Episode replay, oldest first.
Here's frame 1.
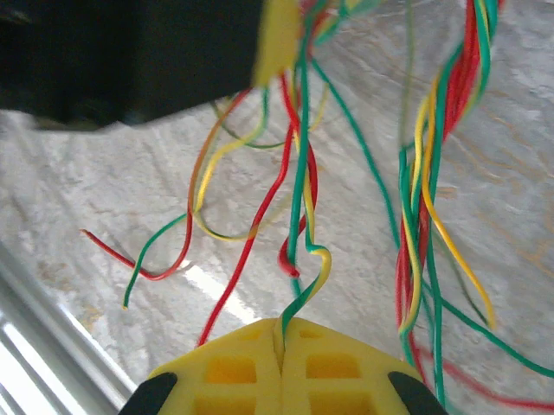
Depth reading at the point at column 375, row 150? roughly 17.8cm
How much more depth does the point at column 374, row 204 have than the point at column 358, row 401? roughly 11.5cm
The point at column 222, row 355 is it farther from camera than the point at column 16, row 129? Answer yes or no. no
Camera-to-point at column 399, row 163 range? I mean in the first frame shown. roughly 17.2cm
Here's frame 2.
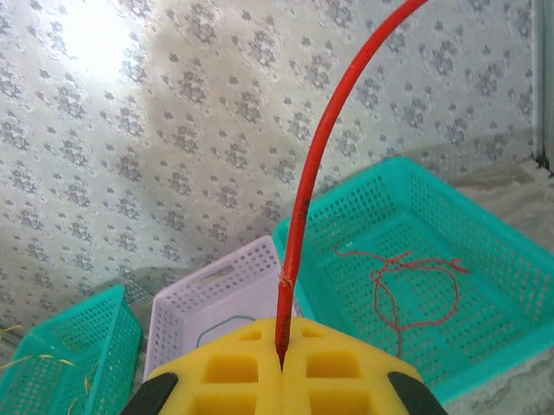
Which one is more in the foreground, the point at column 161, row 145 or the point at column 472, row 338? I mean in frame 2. the point at column 472, row 338
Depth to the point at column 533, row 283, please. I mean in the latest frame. roughly 36.7cm
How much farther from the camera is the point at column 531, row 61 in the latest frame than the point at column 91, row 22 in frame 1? 42.9cm
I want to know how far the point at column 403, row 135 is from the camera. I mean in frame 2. roughly 56.2cm
